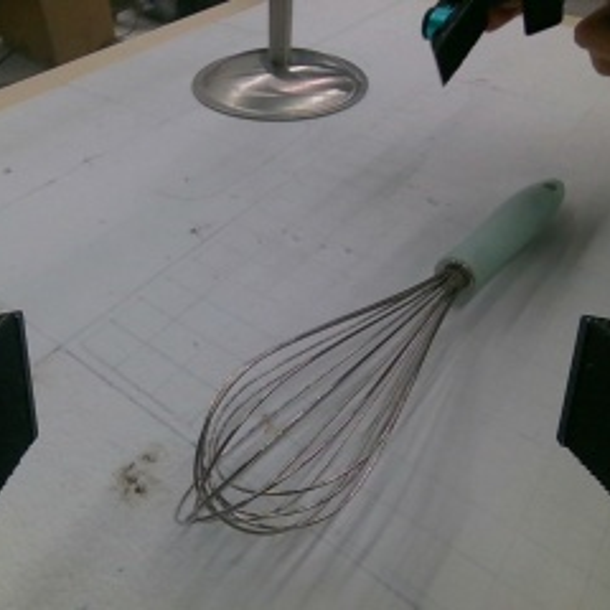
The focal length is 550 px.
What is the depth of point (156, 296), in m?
0.286
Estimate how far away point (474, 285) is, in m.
0.262
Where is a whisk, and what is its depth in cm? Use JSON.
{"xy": [311, 402], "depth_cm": 23.5}
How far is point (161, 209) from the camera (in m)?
0.344
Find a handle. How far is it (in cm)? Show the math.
Position in the image: (524, 214)
Opposite edges: (491, 217), (520, 249)
Apparent size = √((520 − 491)² + (249 − 217)²) = 43 px
Physical size ≈ 2.2 cm
Depth = focal length × physical size / apparent size = 550 × 2.2 / 43 = 28.1 cm
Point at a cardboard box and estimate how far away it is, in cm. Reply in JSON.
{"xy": [57, 31], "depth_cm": 204.4}
